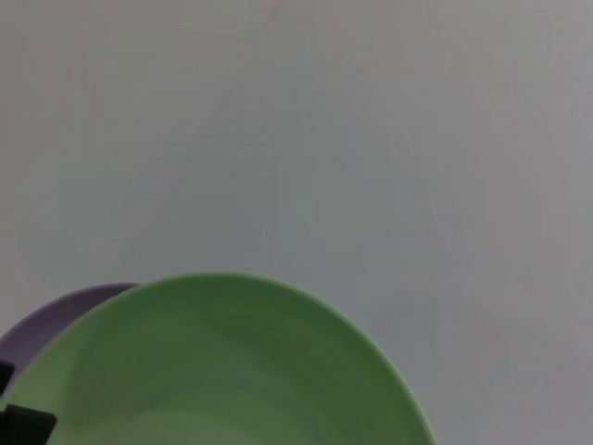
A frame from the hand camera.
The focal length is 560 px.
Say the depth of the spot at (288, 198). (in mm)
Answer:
590 millimeters.
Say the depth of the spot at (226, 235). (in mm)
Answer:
584 millimeters.
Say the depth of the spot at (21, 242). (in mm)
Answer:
589 millimeters.
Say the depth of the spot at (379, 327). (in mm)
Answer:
540 millimeters.
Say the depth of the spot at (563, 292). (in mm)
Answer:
525 millimeters.
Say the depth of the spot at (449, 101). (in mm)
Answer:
600 millimeters.
